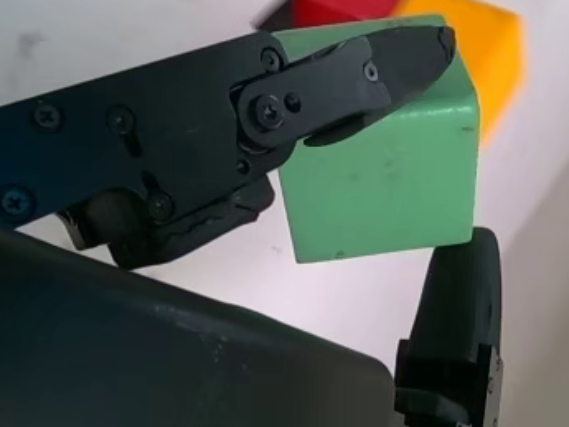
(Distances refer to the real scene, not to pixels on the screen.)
As the crow flies, the spot at (533, 195) to the spot at (241, 116) is 0.681 meters.
Relative to the camera, the spot at (198, 376) sits at a depth of 0.069 meters.
The direct distance between the spot at (198, 376) and the spot at (272, 282) works out to 0.316 meters.
